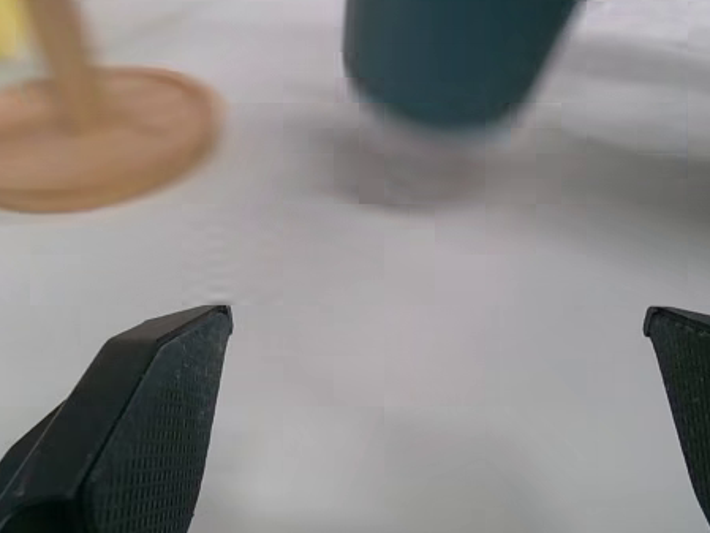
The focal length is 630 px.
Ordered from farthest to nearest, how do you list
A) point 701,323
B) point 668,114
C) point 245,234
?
point 668,114
point 245,234
point 701,323

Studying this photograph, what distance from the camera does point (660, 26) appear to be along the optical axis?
452 mm

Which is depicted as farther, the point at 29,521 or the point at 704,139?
the point at 704,139

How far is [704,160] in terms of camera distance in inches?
11.94

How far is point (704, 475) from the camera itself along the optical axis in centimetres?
8.0

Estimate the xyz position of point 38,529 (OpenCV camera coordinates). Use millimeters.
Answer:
(-29, 24, 58)

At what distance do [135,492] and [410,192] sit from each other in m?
0.22

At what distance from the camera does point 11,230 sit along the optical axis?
25.7 centimetres

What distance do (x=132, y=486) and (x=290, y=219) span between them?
0.657ft

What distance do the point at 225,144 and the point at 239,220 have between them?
64 millimetres

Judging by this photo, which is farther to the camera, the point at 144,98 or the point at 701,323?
the point at 144,98

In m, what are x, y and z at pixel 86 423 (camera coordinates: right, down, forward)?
(-0.028, 0.016, 0.065)

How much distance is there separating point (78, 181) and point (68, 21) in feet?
0.23

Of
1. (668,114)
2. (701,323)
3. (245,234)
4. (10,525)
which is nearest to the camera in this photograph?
(10,525)

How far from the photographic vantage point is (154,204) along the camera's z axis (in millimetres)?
271

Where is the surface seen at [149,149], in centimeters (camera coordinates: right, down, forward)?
(-9.3, -5.3, 28.9)

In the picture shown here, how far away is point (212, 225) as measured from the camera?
10.25 inches

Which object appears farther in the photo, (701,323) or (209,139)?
(209,139)

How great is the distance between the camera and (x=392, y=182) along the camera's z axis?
28.1 cm

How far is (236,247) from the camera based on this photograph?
0.25m

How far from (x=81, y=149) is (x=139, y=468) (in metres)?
0.25

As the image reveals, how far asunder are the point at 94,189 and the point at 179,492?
0.717 ft

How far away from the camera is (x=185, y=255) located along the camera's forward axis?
0.24 metres
